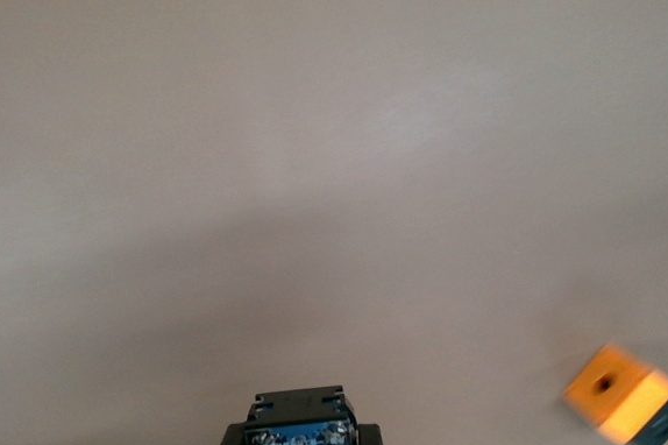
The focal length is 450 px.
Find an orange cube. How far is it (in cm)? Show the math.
Position in the image: (627, 402)
Edge pixels: (598, 432), (657, 369)
Apparent size = sqrt((657 - 598)^2 + (432 - 369)^2) = 86 px
Real size ≈ 8.3 cm
Distance from the camera = focal length * real size / apparent size = 450 * 8.3 / 86 = 43.4 cm
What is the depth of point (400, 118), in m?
0.444
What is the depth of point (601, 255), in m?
0.477
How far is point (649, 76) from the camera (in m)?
0.437
